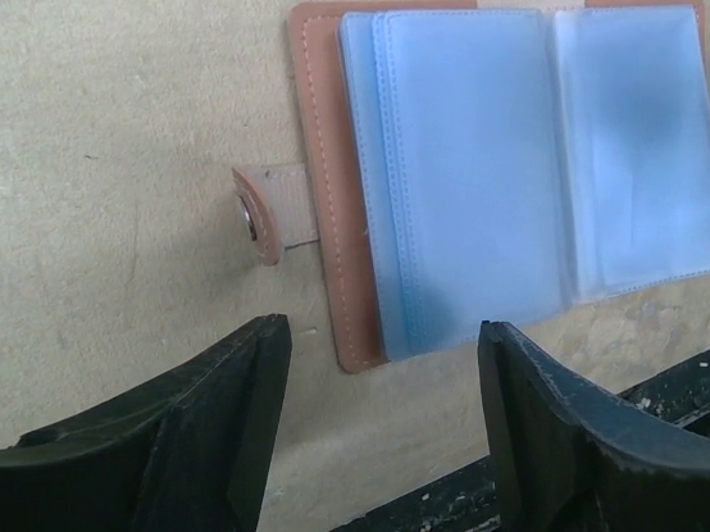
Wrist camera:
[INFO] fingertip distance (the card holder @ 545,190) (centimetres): 7.1
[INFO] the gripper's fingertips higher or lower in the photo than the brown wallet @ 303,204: lower
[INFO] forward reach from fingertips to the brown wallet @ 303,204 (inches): 1.2
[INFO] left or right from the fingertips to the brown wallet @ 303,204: left
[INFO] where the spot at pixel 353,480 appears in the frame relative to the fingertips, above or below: below
